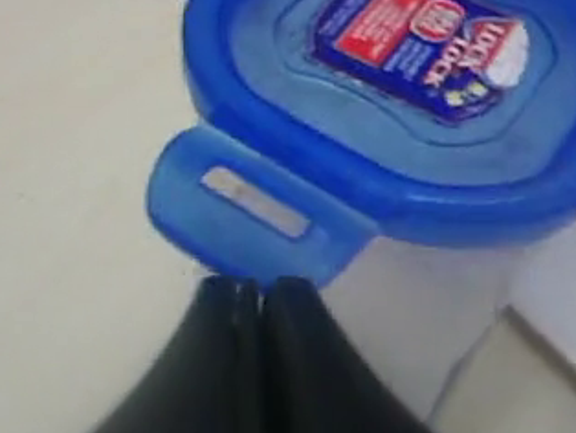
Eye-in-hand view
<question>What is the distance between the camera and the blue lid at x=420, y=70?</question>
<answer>15.1 cm.</answer>
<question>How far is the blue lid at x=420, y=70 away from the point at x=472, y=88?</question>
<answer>0.9 cm.</answer>
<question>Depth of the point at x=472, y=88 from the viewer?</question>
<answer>15.0 cm.</answer>
